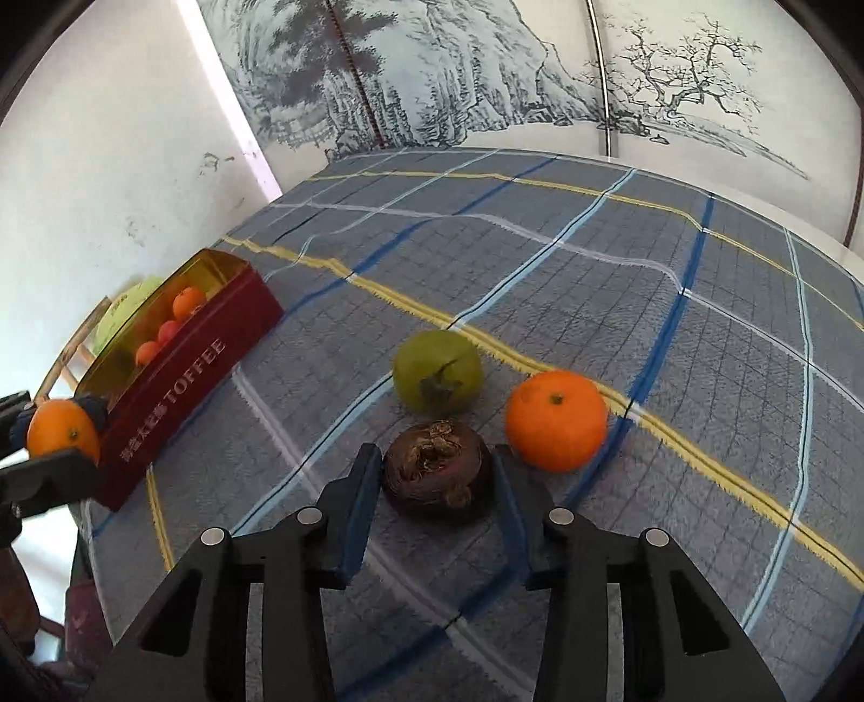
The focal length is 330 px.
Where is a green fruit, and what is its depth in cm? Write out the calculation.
Pixel: (438, 371)
Opposite edges: (392, 379), (482, 365)
Apparent span = √((482 − 392)² + (379 − 365)²) = 91 px
True span ≈ 3.7 cm
Depth = focal length × true span / apparent span = 330 × 3.7 / 91 = 13.4 cm
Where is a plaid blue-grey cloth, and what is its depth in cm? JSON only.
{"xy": [594, 260], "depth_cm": 19.6}
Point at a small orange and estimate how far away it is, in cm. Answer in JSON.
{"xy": [557, 420], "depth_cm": 10.2}
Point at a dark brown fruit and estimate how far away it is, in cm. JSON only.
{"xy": [438, 471], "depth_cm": 10.7}
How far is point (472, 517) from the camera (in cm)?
10.6
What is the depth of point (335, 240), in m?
0.301
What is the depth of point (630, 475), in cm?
10.7
